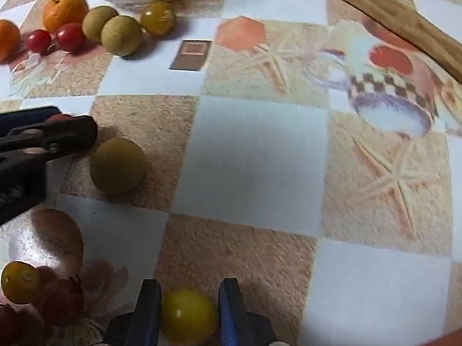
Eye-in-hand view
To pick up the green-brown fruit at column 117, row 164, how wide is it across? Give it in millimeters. approx. 27 mm
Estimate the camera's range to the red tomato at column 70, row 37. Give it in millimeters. approx. 189 mm
